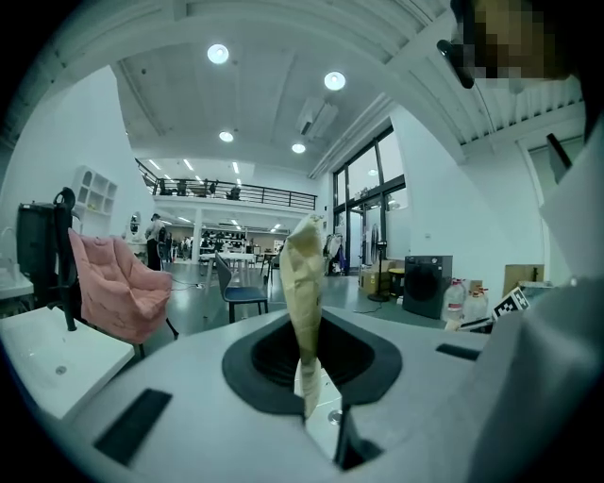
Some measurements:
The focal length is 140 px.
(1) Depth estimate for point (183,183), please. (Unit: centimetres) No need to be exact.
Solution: about 500 centimetres
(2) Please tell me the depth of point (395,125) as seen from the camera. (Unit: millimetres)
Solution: about 2598 millimetres
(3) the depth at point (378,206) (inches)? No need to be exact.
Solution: about 147 inches
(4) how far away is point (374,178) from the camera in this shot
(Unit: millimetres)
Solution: about 3871 millimetres
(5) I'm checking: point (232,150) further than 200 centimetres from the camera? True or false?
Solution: true
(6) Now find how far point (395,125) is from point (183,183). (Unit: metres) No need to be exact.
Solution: about 8.04 metres
